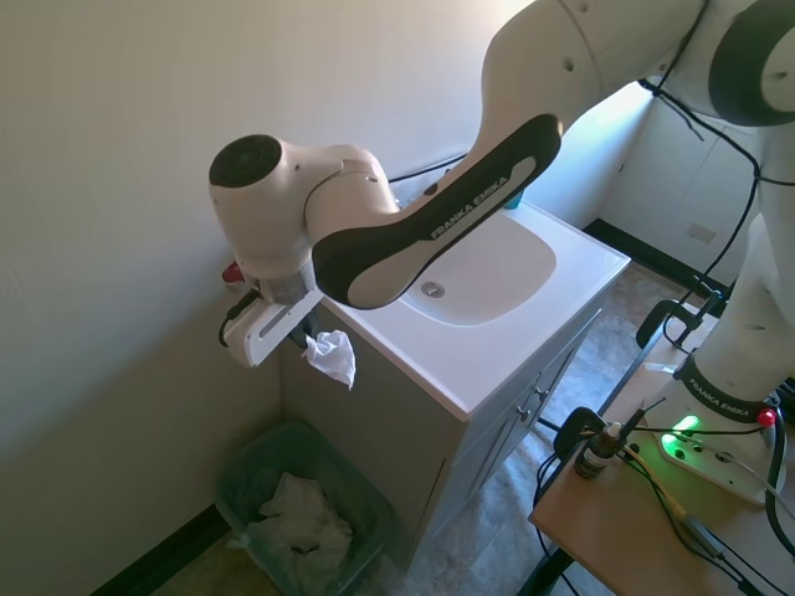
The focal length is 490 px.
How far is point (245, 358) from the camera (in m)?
0.577
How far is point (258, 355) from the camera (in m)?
0.598
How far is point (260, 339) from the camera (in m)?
0.584
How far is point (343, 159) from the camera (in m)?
0.490
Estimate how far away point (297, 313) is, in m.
0.628
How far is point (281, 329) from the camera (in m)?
0.613
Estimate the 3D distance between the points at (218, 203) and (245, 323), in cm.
15.0
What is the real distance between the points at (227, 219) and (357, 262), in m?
0.139
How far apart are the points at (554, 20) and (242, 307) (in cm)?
41.5
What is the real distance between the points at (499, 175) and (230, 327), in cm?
33.5
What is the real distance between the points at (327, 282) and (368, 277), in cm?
4.0
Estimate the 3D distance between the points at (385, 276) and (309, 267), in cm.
14.2
